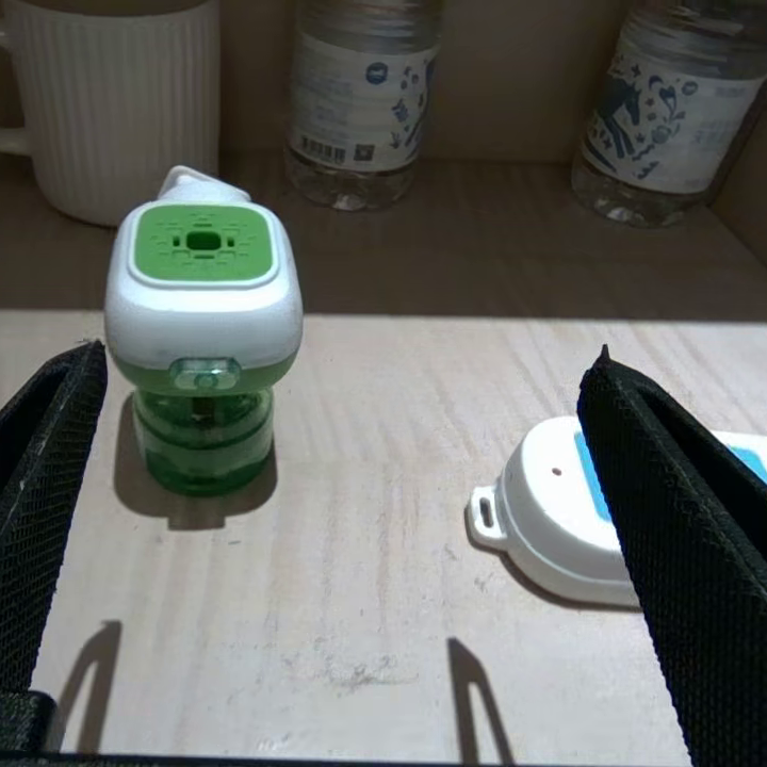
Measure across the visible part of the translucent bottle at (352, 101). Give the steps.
Physical size ≈ 6.4 cm
Endpoints: (292, 96), (428, 108)
Apparent size = sqrt((428 - 292)^2 + (108 - 96)^2) = 137 px
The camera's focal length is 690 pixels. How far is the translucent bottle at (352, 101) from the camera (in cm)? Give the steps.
Distance = focal length * physical size / apparent size = 690 * 6.4 / 137 = 32.2 cm
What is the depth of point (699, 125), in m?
0.320
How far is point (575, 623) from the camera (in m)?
0.199
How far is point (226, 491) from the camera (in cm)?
22.3
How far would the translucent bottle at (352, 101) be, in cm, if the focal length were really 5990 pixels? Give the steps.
Distance = focal length * physical size / apparent size = 5990 * 6.4 / 137 = 279.8 cm
